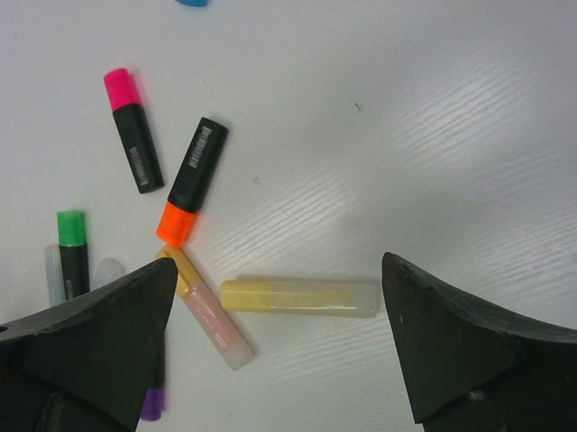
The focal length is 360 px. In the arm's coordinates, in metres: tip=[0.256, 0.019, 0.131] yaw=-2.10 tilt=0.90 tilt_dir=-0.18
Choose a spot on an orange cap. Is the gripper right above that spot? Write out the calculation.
Orange cap: pixel (177, 222)
Spot straight below the gripper: (345, 239)
Error right in the image ≈ -0.134 m
Error up in the image ≈ 0.011 m
Image right, in the arm's axes = (cos(yaw), sin(yaw)) = (cos(-2.10), sin(-2.10)) = (-0.505, -0.863)
Image up, in the arm's axes = (-sin(yaw), cos(yaw)) = (0.863, -0.505)
Move = error right · image right + error up · image up = -0.134 · (-0.505, -0.863) + 0.011 · (0.863, -0.505) = (0.077, 0.110) m
Target = tip + move = (0.256, 0.019) + (0.077, 0.110) = (0.333, 0.129) m
Distance to move = √(0.077² + 0.110²) = 0.134 m
Lined up (within 0.02 m)? 0.134 ≥ 0.02, so no
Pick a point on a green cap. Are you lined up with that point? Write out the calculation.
Green cap: pixel (70, 220)
Spot straight below the gripper: (345, 239)
Error right in the image ≈ -0.262 m
Error up in the image ≈ 0.012 m
Image right, in the arm's axes = (cos(yaw), sin(yaw)) = (cos(-2.10), sin(-2.10)) = (-0.505, -0.863)
Image up, in the arm's axes = (-sin(yaw), cos(yaw)) = (0.863, -0.505)
Move = error right · image right + error up · image up = -0.262 · (-0.505, -0.863) + 0.012 · (0.863, -0.505) = (0.143, 0.220) m
Target = tip + move = (0.256, 0.019) + (0.143, 0.220) = (0.399, 0.239) m
Distance to move = √(0.143² + 0.220²) = 0.262 m
Lined up (within 0.02 m)? 0.262 ≥ 0.02, so no
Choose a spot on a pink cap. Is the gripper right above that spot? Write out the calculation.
Pink cap: pixel (119, 83)
Spot straight below the gripper: (345, 239)
Error right in the image ≈ -0.186 m
Error up in the image ≈ 0.128 m
Image right, in the arm's axes = (cos(yaw), sin(yaw)) = (cos(-2.10), sin(-2.10)) = (-0.505, -0.863)
Image up, in the arm's axes = (-sin(yaw), cos(yaw)) = (0.863, -0.505)
Move = error right · image right + error up · image up = -0.186 · (-0.505, -0.863) + 0.128 · (0.863, -0.505) = (0.204, 0.096) m
Target = tip + move = (0.256, 0.019) + (0.204, 0.096) = (0.460, 0.115) m
Distance to move = √(0.204² + 0.096²) = 0.225 m
Lined up (within 0.02 m)? 0.225 ≥ 0.02, so no
